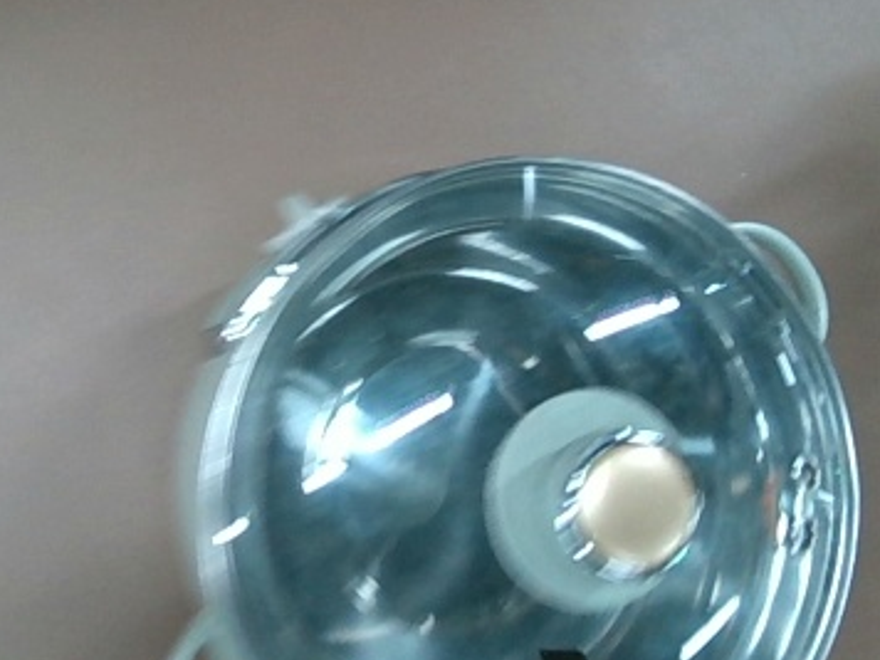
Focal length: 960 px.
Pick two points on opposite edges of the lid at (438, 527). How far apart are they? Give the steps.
Physical size: about 23.6 cm
Endpoints: (227, 617), (828, 363)
Apparent size = sqrt((828 - 227)^2 + (617 - 363)^2) = 652 px
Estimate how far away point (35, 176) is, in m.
0.450
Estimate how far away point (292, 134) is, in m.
0.477
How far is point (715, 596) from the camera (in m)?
0.355
